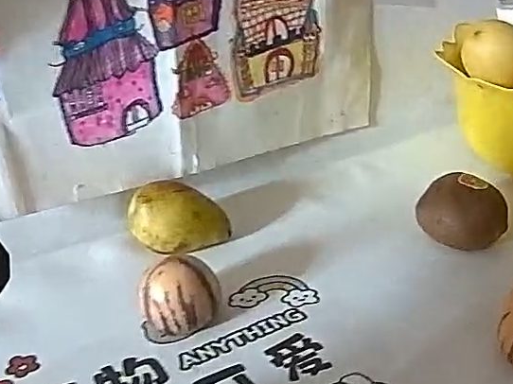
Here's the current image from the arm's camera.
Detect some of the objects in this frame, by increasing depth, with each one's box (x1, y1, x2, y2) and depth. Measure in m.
1. small brown round fruit: [416, 172, 509, 252], 0.484 m
2. drawing of houses: [173, 40, 231, 120], 0.525 m

